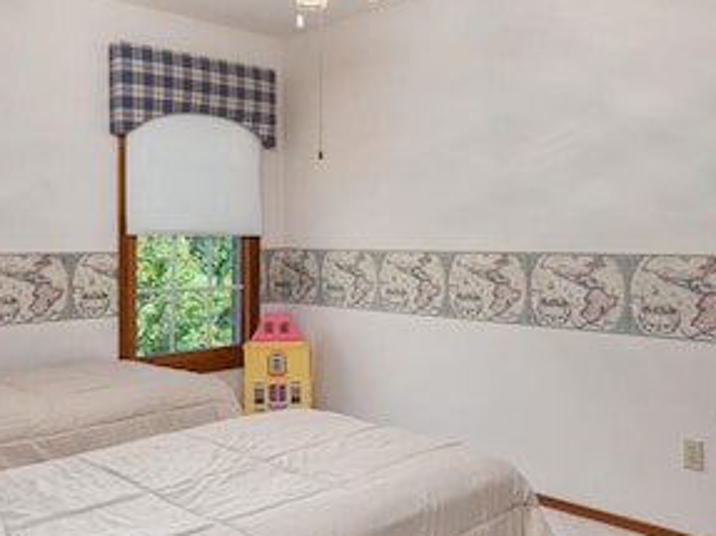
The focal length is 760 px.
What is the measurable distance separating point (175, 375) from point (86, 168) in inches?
47.9

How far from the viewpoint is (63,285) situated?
380cm

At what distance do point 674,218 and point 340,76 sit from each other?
6.87ft

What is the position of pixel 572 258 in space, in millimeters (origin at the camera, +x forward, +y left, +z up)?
(3479, -967, 49)

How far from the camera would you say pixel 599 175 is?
133 inches

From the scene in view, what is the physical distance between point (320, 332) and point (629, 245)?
1953 millimetres

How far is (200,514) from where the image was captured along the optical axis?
1748 millimetres

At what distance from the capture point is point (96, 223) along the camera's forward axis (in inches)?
154

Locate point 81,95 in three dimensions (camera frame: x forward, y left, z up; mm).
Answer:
(3814, 1429, 888)

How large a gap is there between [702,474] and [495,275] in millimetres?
1236

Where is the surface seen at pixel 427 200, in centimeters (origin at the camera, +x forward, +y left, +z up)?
(403, -36, 36)

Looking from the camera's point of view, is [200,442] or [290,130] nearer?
[200,442]

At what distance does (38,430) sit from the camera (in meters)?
2.75

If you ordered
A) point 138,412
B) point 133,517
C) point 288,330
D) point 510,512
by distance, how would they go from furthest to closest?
point 288,330, point 138,412, point 510,512, point 133,517

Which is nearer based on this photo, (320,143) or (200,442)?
(200,442)

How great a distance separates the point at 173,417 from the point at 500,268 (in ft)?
5.56

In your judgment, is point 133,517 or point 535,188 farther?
point 535,188

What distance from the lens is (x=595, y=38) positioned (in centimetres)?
336

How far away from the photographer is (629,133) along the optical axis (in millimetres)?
3276

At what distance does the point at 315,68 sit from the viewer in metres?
4.55

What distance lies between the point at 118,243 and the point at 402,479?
8.39ft

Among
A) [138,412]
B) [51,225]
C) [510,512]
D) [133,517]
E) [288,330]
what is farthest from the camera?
[288,330]

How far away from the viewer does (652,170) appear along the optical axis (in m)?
3.22
